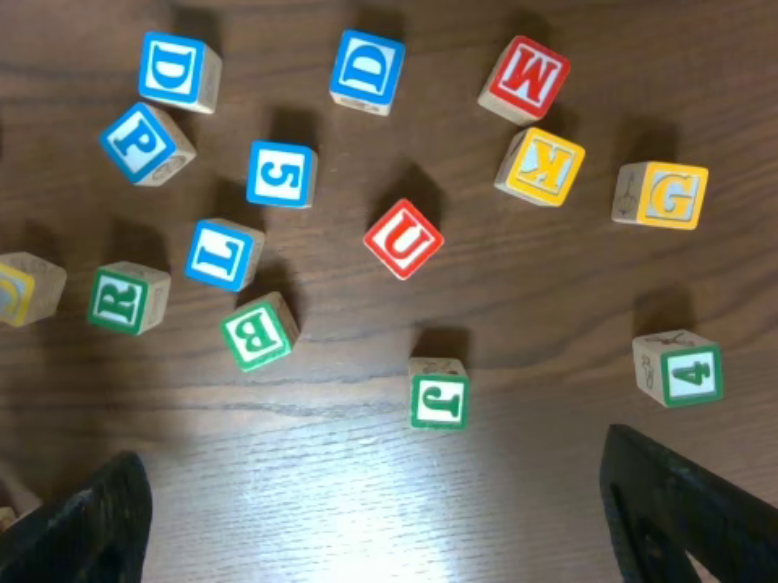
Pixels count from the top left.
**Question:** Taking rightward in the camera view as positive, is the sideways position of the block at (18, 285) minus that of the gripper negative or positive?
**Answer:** negative

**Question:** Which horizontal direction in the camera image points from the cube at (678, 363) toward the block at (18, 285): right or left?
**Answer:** left

